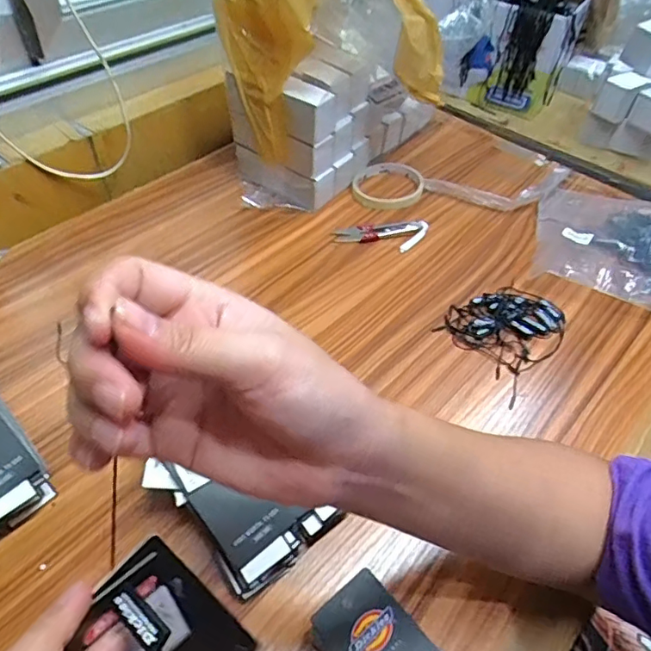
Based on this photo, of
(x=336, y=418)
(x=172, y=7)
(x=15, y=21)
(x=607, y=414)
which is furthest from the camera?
(x=172, y=7)

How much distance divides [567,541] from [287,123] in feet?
1.52

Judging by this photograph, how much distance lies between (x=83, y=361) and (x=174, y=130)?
1.901 feet

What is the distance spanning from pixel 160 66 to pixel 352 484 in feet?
2.08

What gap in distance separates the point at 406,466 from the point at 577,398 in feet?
1.04

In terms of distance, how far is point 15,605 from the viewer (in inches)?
13.48

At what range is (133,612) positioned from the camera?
0.19 m

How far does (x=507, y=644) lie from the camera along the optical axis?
343 mm

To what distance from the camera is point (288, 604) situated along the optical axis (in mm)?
352

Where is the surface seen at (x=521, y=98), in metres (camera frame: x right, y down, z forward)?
(0.280, -0.325, 0.762)

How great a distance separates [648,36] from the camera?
2.058 feet

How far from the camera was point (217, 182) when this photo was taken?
0.64m

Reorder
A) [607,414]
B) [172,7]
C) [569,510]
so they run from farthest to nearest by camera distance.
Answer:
1. [172,7]
2. [607,414]
3. [569,510]

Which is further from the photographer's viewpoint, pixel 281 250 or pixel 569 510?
pixel 281 250

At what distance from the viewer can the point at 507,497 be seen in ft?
0.86

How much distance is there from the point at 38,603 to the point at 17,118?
0.50m

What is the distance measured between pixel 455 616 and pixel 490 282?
0.33 meters

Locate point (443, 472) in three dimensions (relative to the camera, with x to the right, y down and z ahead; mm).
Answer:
(52, 64, 232)

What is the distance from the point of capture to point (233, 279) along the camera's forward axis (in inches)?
22.15

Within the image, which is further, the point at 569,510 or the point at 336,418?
the point at 569,510

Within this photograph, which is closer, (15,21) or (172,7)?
(15,21)

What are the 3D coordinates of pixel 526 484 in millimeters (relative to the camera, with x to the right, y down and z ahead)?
(103, 82, 274)

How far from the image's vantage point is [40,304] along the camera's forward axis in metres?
0.53
